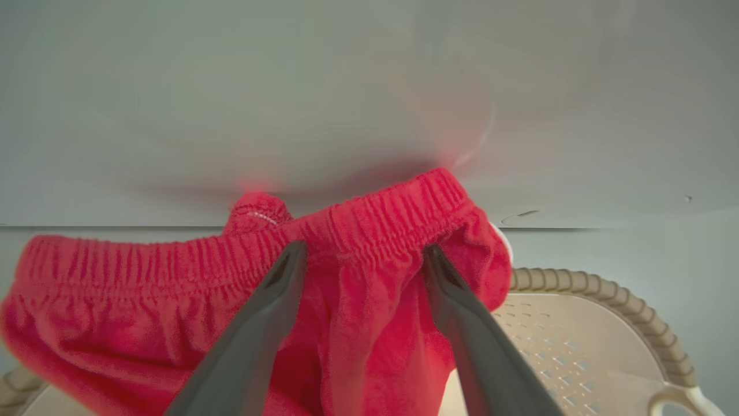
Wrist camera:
### How far is the surface at x=653, y=239 from me, looking through this camera (inches)?
11.3 inches

### What's the distance between the surface at x=651, y=260 and the surface at x=648, y=282 (inches)?
0.9 inches

### camera to the surface at x=546, y=253 distance pls
Give it in inches.
10.2 inches

### From the surface at x=546, y=253, how far is the surface at x=653, y=239 (inches)?
5.4 inches

